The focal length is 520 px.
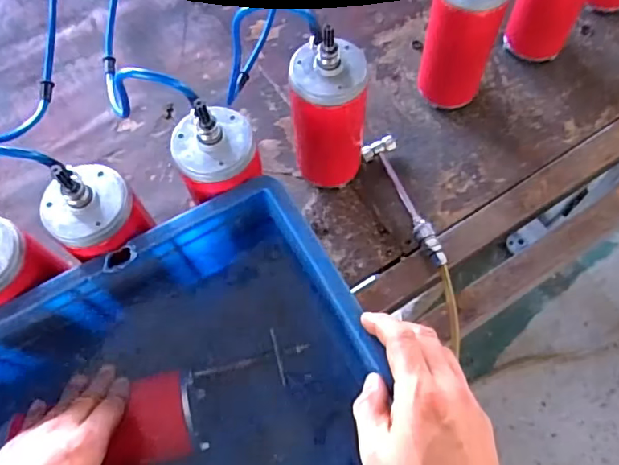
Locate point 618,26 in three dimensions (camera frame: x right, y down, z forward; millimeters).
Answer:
(413, -274, 696)

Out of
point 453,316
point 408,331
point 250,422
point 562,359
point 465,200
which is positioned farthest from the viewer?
point 562,359

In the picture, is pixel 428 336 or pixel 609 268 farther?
pixel 609 268

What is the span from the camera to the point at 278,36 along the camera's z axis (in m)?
0.719

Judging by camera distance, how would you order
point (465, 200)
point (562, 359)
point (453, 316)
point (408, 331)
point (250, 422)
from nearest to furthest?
point (408, 331) → point (250, 422) → point (453, 316) → point (465, 200) → point (562, 359)

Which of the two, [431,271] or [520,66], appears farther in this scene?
[520,66]

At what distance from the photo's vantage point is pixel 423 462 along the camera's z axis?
320mm

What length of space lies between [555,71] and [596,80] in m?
0.052

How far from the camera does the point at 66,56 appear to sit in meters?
0.709

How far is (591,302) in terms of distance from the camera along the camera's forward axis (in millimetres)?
1321

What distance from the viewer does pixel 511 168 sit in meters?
0.618

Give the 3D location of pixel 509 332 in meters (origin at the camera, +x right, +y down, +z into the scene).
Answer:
(0.495, 0.248, 1.290)

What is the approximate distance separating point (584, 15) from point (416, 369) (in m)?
0.600

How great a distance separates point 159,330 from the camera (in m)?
0.511

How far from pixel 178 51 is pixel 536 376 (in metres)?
1.075

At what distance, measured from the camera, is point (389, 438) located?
1.121ft

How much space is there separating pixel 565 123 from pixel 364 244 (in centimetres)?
29.6

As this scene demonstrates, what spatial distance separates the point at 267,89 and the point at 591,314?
106.2 centimetres

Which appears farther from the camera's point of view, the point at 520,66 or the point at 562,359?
the point at 562,359

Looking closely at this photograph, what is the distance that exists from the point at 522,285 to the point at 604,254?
97.6 centimetres

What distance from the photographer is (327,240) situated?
59.6 centimetres

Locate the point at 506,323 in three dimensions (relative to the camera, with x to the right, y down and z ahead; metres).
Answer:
(0.486, 0.224, 1.288)

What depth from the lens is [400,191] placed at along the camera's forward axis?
1.986 feet
